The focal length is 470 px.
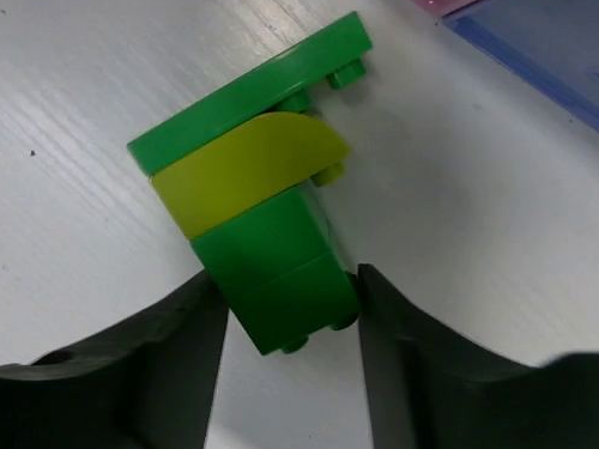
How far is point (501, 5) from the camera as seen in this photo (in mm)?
95

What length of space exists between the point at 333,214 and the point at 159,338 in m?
0.076

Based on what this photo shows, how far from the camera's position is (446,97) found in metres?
0.137

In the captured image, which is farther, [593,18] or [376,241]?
[376,241]

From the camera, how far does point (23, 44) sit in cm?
13.7

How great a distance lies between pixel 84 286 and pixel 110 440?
10.5 centimetres

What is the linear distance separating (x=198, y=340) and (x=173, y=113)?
0.069 m

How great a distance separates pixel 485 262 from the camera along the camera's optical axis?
0.152 metres

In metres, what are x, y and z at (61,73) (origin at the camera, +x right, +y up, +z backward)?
(-0.071, 0.045, -0.139)

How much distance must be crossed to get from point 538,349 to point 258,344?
0.329ft

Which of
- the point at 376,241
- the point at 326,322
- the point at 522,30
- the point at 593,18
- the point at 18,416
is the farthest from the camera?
the point at 376,241

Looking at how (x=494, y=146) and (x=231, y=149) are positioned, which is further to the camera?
(x=494, y=146)

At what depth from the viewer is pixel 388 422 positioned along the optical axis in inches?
3.50

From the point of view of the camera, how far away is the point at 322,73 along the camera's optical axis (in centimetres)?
11.0

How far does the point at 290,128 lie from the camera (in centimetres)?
11.2

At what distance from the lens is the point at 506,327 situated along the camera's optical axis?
159 mm

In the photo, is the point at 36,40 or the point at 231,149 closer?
the point at 231,149

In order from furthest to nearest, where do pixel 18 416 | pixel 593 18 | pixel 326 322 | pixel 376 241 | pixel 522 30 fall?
pixel 376 241 → pixel 326 322 → pixel 522 30 → pixel 593 18 → pixel 18 416

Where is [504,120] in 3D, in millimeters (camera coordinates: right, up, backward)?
(62, 31, -139)

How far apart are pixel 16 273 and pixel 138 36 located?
8.9 centimetres

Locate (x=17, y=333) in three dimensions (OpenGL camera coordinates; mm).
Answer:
(-98, -38, -166)

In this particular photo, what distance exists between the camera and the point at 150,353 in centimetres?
8.1

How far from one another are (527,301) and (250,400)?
0.335 feet
